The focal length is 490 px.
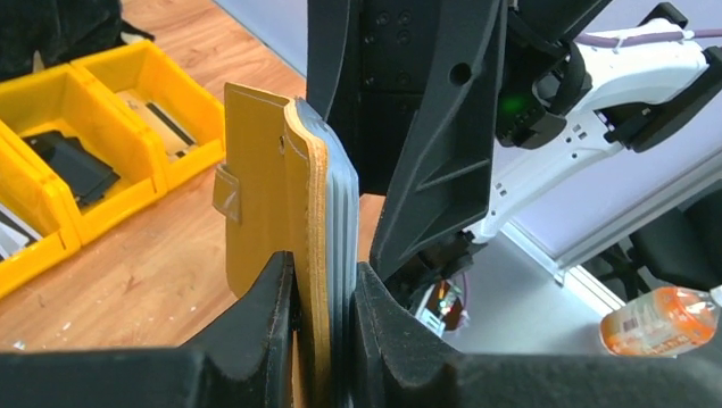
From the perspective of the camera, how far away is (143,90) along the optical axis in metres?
0.66

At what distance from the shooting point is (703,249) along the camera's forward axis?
232.4 centimetres

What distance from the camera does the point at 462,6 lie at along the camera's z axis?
18.3 centimetres

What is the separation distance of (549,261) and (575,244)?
2.19 inches

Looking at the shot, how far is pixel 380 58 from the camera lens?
0.711 feet

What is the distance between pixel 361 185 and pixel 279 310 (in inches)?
5.74

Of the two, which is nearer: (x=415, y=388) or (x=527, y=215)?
(x=415, y=388)

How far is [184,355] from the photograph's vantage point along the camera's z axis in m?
0.04

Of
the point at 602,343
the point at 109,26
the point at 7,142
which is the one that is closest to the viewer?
the point at 7,142

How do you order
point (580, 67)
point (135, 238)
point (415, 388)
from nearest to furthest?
point (415, 388) → point (580, 67) → point (135, 238)

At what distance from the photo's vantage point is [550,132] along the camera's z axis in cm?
33.2

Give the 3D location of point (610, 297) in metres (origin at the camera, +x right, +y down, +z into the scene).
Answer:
(0.484, 0.182, 0.981)

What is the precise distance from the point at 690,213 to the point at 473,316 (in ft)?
7.56

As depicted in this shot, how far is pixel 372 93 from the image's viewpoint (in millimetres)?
223

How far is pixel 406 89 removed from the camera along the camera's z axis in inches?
8.53

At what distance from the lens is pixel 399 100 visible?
21.9 cm

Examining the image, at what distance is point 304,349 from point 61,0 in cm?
59.5

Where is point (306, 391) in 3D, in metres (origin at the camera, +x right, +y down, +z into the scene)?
(-0.013, 0.044, 0.114)

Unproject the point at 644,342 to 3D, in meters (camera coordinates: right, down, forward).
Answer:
(0.464, 0.228, 0.828)

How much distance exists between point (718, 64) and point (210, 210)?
0.55 meters

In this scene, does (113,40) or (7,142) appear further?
(113,40)

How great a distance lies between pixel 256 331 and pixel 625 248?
2793mm
